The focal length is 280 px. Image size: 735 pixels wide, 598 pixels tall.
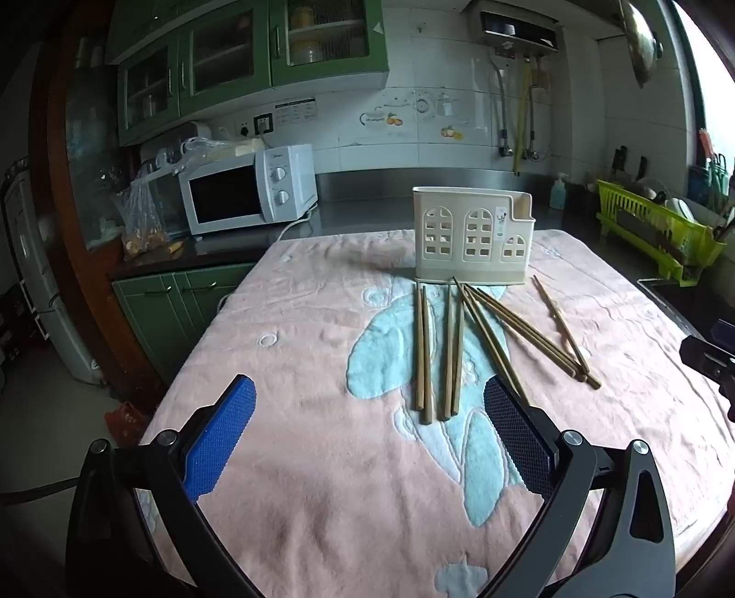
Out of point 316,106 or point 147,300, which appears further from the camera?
point 316,106

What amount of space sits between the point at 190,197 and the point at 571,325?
3.603 feet

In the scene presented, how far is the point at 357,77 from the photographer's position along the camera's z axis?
0.700 meters

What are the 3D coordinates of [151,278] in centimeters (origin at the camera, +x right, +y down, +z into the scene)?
(-74.9, -6.3, 75.5)

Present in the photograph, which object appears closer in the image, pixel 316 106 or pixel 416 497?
pixel 416 497

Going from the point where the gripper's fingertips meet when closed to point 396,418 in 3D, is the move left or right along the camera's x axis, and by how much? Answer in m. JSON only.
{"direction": "right", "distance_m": 0.024}

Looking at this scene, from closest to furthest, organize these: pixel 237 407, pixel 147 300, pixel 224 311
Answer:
pixel 237 407
pixel 224 311
pixel 147 300

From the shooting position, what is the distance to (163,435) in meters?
0.062

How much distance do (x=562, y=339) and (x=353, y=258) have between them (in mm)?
394

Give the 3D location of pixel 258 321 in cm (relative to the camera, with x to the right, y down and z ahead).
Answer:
(-15.9, 3.4, 38.2)

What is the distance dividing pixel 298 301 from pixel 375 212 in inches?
22.51

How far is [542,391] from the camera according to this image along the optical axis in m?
0.243

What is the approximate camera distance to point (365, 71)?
650mm

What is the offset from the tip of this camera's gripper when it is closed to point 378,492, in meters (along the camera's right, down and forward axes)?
(0.006, 0.113, 0.047)

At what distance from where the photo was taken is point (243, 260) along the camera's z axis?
731 millimetres

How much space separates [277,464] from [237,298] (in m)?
0.318

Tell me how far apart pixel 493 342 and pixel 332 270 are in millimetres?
308

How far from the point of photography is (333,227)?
2.540 feet

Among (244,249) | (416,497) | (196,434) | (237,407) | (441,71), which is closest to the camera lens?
(196,434)

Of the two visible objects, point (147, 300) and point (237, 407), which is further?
point (147, 300)

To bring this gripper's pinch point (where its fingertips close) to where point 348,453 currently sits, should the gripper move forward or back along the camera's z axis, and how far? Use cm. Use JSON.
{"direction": "forward", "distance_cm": 8.0}

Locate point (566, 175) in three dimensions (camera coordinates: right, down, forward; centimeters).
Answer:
(82.5, -51.1, 90.3)

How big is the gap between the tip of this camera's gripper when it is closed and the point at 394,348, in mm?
194

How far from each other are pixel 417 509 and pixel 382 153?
3.847 ft

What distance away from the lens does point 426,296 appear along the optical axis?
1.322 ft

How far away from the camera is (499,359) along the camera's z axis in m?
0.281

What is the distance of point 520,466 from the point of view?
71 millimetres
